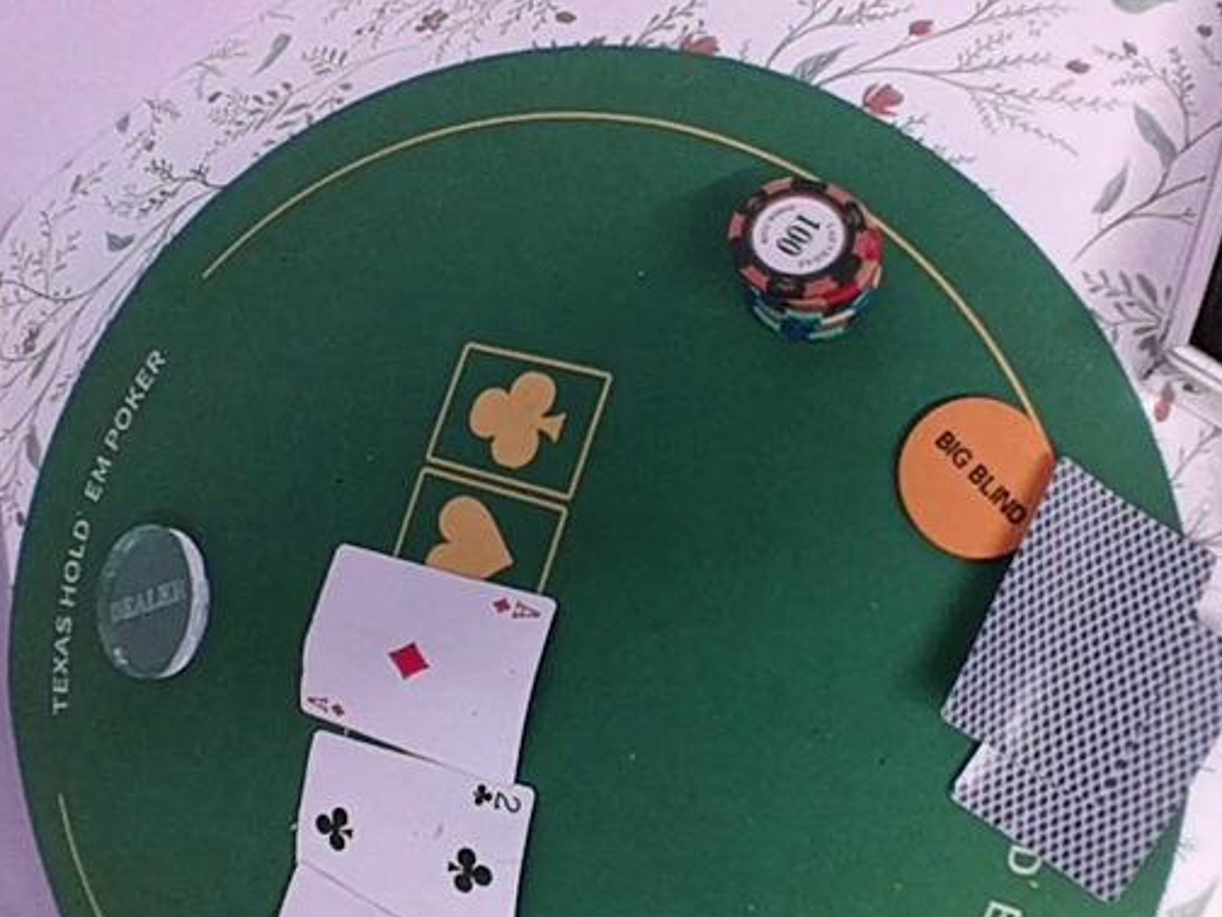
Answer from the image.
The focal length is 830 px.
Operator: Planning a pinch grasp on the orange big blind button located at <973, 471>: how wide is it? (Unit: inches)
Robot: 1.7 in
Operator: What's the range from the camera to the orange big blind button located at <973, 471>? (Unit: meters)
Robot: 0.235 m
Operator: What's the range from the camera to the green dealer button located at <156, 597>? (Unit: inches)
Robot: 10.7 in
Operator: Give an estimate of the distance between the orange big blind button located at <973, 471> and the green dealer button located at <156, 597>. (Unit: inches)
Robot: 11.6 in
